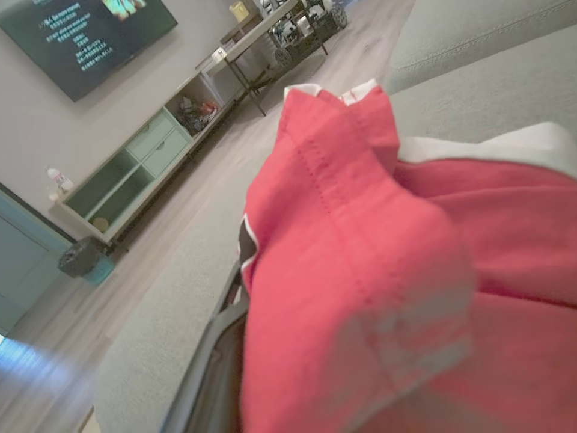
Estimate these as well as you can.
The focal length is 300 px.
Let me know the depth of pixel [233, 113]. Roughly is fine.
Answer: approximately 298cm
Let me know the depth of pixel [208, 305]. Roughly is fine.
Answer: approximately 28cm
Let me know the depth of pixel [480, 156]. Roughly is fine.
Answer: approximately 12cm
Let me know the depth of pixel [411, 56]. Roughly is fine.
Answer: approximately 53cm
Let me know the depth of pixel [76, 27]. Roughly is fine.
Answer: approximately 197cm
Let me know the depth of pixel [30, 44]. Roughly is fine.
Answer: approximately 175cm
